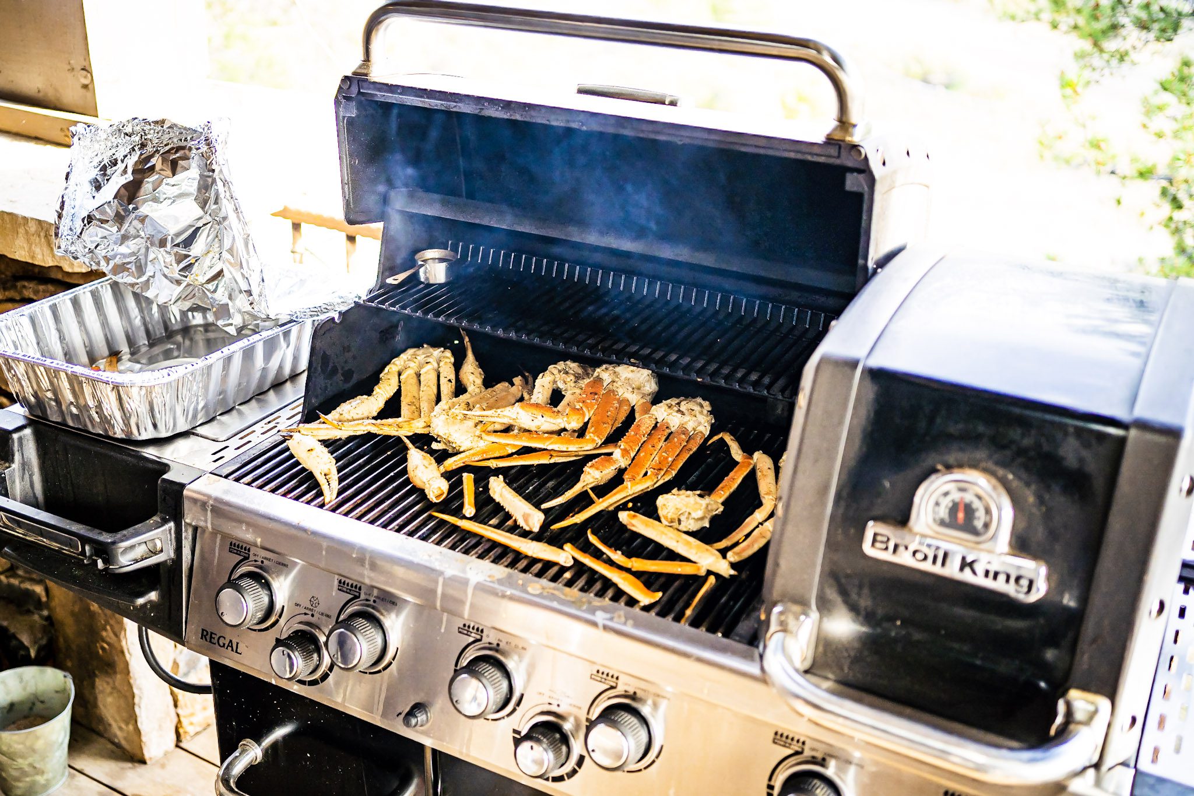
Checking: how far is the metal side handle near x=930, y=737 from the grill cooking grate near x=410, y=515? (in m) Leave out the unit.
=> 0.63
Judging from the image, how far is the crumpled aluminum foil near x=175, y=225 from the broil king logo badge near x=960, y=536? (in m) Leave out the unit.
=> 1.15
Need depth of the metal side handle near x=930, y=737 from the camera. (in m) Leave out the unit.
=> 1.21
